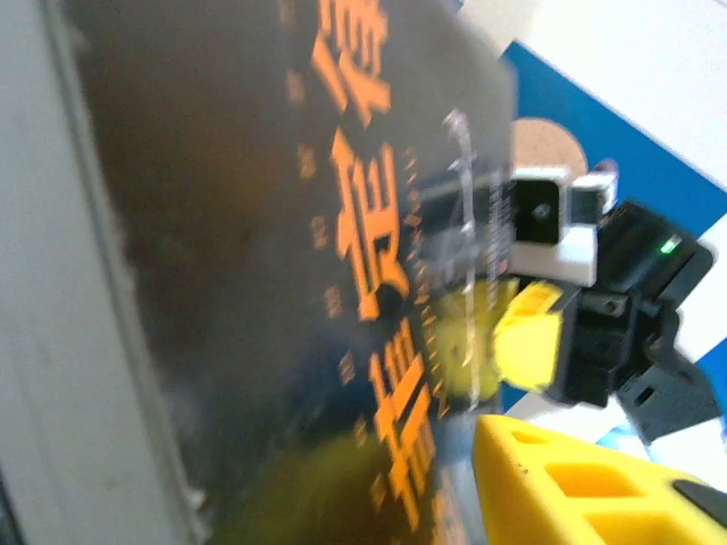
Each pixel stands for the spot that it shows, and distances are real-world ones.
Operator: How long would a straight line from the spot at (634, 514) to the spot at (696, 214) be? Roughly is fine. Say it as you would aloud.
Robot: Seventy-five centimetres
Operator: Calculate the distance from the spot at (554, 396) to the spot at (669, 379). Roughly is fine. Say it as you would aloud.
Robot: Fourteen centimetres
Operator: The spot at (665, 377) vs the spot at (549, 258): is the first one nearer the camera? (yes/no)
Robot: No
Operator: Is the spot at (553, 78) set back farther from the camera than the spot at (669, 379)? (yes/no)
Robot: Yes
